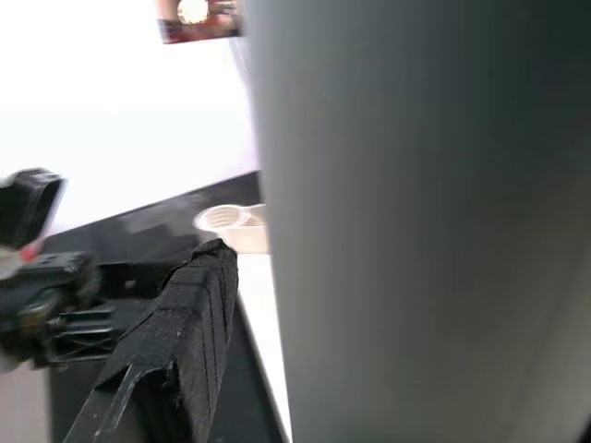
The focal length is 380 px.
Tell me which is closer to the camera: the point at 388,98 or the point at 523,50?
the point at 523,50

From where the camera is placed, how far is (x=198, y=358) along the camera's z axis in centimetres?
6.8

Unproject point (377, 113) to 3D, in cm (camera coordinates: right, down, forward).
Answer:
(1.7, -2.3, 7.7)

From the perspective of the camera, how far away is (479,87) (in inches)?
2.67

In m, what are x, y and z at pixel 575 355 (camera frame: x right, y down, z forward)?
(0.054, 0.026, 0.071)

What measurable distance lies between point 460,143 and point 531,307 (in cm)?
3.3

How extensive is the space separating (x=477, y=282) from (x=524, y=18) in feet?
0.131

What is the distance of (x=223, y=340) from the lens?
0.282ft

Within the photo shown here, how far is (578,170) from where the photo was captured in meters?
0.050

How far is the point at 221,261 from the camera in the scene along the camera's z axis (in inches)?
3.59

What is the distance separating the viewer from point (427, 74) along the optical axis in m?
0.070

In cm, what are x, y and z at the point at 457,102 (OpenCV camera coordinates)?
(3.1, -2.3, 7.0)

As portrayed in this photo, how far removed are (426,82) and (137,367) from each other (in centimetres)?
7.3

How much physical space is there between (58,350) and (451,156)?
19.7cm

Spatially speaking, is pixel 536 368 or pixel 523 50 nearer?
pixel 523 50

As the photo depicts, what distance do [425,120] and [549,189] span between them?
0.095 ft

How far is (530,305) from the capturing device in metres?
0.064

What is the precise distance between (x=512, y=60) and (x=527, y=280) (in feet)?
0.117

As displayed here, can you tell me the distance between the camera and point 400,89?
7.3cm

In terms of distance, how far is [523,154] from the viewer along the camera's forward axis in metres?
0.052

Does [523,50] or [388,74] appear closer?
[523,50]
